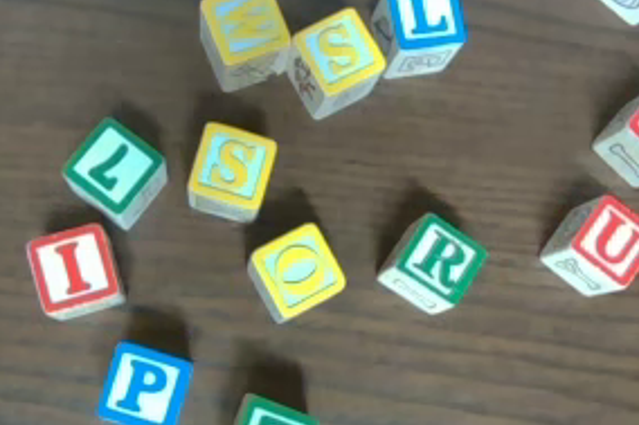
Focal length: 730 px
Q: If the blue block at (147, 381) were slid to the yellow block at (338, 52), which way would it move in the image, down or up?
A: up
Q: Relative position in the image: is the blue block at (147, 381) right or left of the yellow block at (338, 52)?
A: left
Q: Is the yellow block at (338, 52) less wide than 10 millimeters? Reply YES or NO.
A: NO
